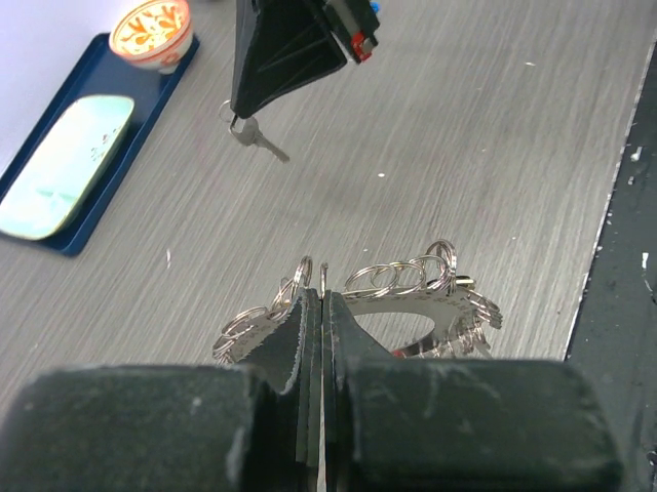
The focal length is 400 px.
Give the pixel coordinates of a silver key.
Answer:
(259,140)

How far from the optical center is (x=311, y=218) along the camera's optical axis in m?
0.394

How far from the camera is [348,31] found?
0.711ft

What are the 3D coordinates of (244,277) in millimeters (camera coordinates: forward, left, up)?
(388, 81, -28)

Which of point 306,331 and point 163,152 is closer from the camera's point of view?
point 306,331

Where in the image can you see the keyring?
[452, 308]

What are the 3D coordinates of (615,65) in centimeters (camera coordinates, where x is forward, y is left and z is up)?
(36.6, -26.2, 16.8)

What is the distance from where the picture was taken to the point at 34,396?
0.033 meters

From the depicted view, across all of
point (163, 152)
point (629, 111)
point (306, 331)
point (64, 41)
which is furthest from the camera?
point (64, 41)

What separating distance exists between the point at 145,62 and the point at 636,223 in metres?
0.563

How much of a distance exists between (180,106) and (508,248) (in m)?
0.440

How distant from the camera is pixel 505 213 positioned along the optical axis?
33.9 cm

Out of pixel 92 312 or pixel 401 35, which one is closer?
pixel 92 312

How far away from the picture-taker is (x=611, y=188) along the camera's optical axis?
0.321 m

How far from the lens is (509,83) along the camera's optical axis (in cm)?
39.1

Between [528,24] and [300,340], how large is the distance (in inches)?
18.20

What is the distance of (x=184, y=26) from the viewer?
514mm

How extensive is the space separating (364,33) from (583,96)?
25.5 cm

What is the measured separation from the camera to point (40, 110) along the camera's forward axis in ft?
1.966
